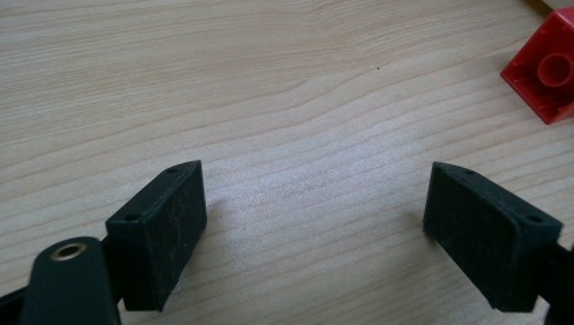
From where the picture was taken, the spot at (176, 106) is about 12.7 centimetres away.
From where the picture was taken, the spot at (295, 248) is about 9.9 centimetres away.
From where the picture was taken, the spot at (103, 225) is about 10.2 centimetres away.
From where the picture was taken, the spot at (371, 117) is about 12.5 centimetres away.
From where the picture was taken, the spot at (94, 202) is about 10.6 centimetres away.
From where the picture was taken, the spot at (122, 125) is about 12.2 centimetres away.
